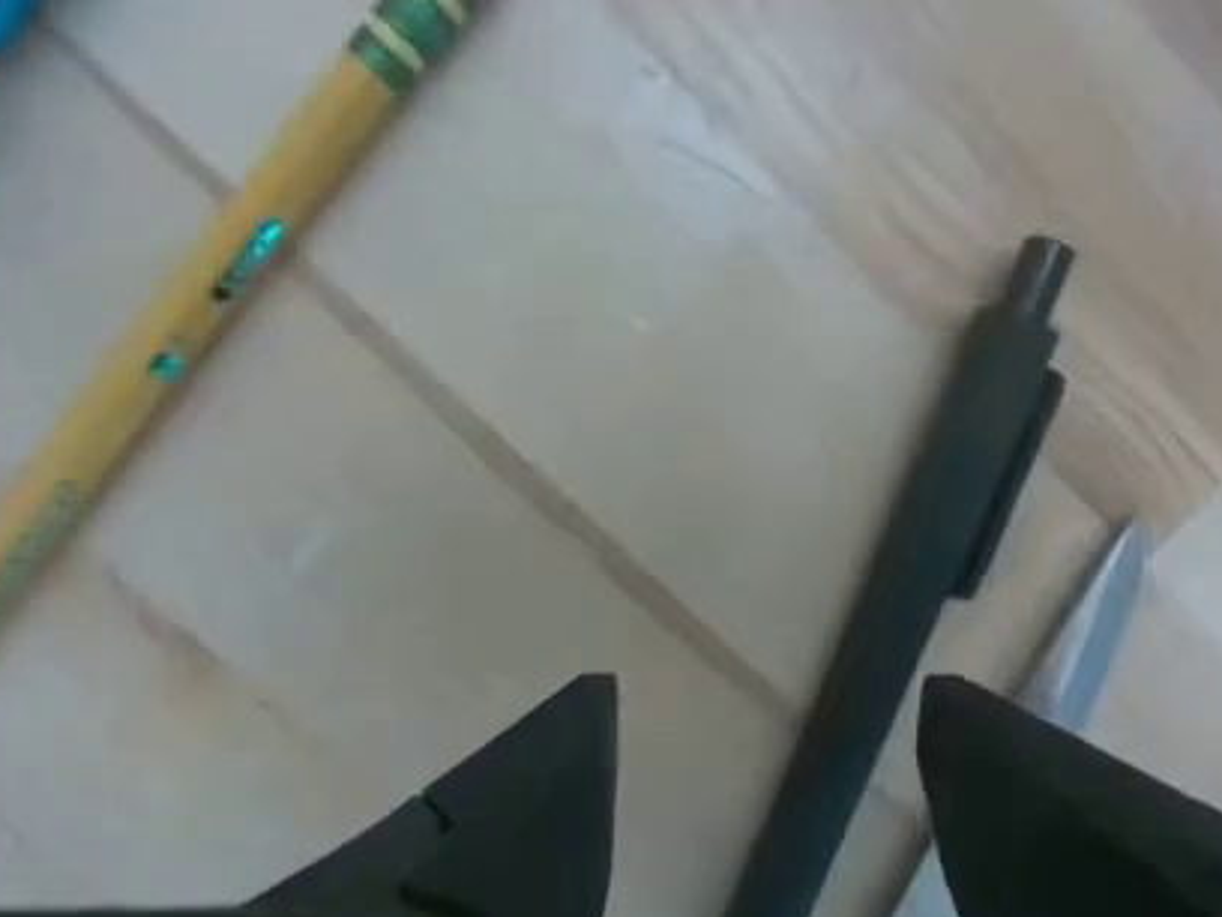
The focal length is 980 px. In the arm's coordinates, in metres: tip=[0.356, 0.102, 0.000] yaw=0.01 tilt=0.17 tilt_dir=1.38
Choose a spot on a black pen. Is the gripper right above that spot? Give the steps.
Black pen: pixel (897, 612)
Spot straight below the gripper: (752, 663)
Error right in the image ~ 0.018 m
Error up in the image ~ 0.007 m
Image right, in the arm's axes = (cos(yaw), sin(yaw)) = (cos(0.01), sin(0.01)) = (1.000, 0.010)
Image up, in the arm's axes = (-sin(yaw), cos(yaw)) = (-0.010, 1.000)
Move = error right * image right + error up * image up = 0.018 * (1.000, 0.010) + 0.007 * (-0.010, 1.000) = (0.018, 0.007) m
Goal = tip + move = (0.356, 0.102) + (0.018, 0.007) = (0.374, 0.109) m
Distance to move = sqrt(0.018**2 + 0.007**2) = 0.019 m
Lined up (within 0.02 m)? 0.019 < 0.02, so yes
